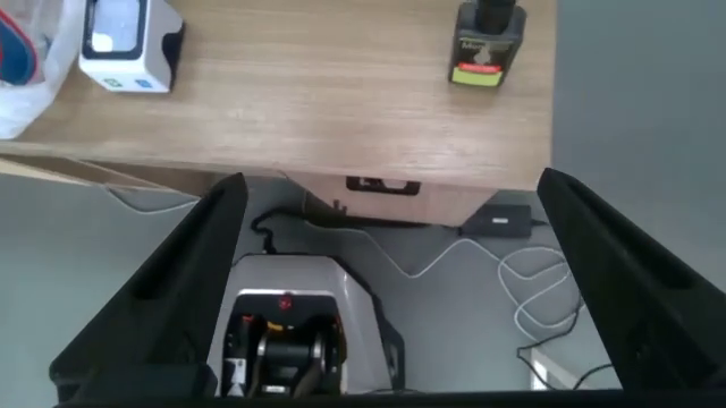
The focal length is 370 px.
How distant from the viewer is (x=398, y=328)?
112.1cm

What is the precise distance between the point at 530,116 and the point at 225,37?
407 mm

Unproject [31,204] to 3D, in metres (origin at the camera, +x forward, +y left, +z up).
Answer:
(1.358, 1.219, -0.008)

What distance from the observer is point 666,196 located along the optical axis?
41.41 inches

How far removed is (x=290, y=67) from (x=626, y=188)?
1.05 metres

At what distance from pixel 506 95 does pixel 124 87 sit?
491mm

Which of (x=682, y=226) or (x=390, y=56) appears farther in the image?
(x=682, y=226)

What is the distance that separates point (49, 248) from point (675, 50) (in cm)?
215.6

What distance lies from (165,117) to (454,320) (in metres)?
0.93

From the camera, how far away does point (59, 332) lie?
124.4 cm

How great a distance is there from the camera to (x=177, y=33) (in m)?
0.50

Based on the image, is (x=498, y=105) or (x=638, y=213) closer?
(x=498, y=105)

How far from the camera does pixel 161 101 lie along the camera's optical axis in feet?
1.64

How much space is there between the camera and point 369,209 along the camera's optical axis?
2.835ft

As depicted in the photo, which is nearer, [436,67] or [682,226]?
[436,67]

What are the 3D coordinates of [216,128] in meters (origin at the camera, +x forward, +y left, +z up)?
(0.481, 0.189, 0.096)

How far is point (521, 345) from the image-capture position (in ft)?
3.48

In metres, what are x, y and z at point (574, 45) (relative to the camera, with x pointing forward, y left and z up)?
(1.158, -0.665, 0.491)

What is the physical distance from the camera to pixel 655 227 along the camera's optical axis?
105.0 cm

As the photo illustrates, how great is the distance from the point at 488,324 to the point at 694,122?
2.748 feet

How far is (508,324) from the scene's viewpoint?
107.6 centimetres
